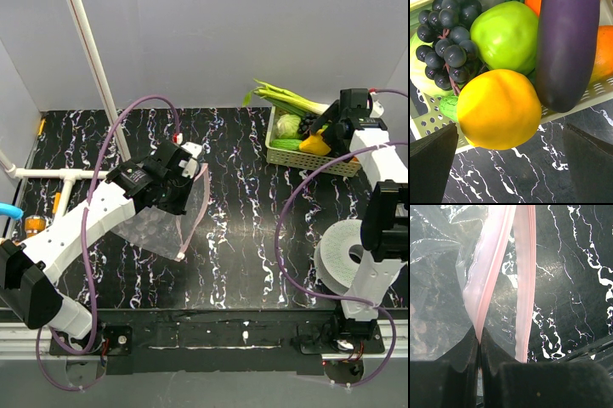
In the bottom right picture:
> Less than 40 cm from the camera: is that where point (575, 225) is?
yes
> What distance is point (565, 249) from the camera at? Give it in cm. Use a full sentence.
Along the camera's viewing axis, point (565, 249) is 31.9 cm out.
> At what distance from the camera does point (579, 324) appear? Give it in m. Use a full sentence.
Point (579, 324) lies at roughly 0.366 m from the camera.
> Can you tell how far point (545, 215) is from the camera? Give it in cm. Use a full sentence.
Point (545, 215) has a depth from the camera of 29.6 cm.
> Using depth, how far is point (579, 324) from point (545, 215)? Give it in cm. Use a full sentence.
Taking depth into account, point (579, 324) and point (545, 215) are 20.3 cm apart.
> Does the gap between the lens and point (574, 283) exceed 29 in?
no
